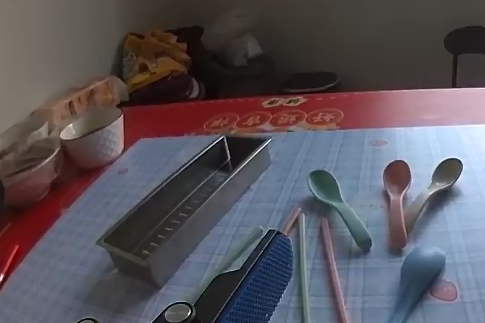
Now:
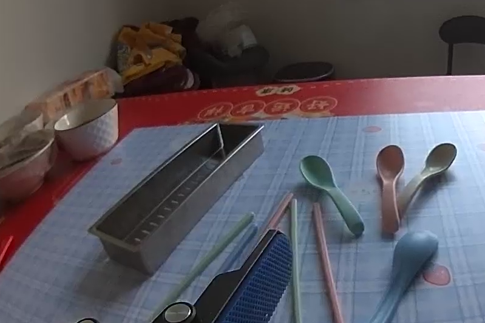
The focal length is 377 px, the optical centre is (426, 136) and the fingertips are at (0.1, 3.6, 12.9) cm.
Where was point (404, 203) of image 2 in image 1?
[411, 218]
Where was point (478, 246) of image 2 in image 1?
out of view
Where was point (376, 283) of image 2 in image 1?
[384, 299]
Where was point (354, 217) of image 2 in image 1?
[362, 232]
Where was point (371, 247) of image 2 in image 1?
[379, 262]
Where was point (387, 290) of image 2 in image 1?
[395, 305]
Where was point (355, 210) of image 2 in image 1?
[363, 225]
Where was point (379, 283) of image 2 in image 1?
[387, 298]
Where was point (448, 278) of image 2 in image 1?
[456, 294]
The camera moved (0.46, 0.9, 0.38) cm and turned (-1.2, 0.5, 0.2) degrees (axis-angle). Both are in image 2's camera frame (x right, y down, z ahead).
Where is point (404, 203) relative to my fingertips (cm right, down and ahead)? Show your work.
Same point in image 1: (411, 218)
Lens distortion: small
Without the rotation = (411, 218) rotated by (1.2, -0.5, -0.2) degrees = (408, 210)
Shift in y = 210 - 203 = 7 px, too small to triangulate
Depth by eye ~ 38.8 cm
Right of the camera = (x - centre x) * depth / focal length = (404 - 426) * 38.8 / 377 = -2.3 cm
Down from the camera = (y - centre y) * depth / focal length = (203 - 136) * 38.8 / 377 = 6.9 cm
From the fingertips = (right, down, depth) - fingertips = (-2.3, 6.9, 38.8) - (0.1, 3.6, 12.9) = (-2.4, 3.3, 25.9) cm
Between the fingers? no
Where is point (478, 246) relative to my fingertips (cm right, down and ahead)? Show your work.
Same point in image 1: out of view, so can't triangulate
Depth by eye ~ 34.8 cm
Right of the camera ~ 5.0 cm
Down from the camera ~ 10.5 cm
From the fingertips = (right, down, depth) - fingertips = (5.0, 10.5, 34.8) - (0.1, 3.6, 12.9) = (4.9, 6.9, 21.9) cm
Between the fingers? no
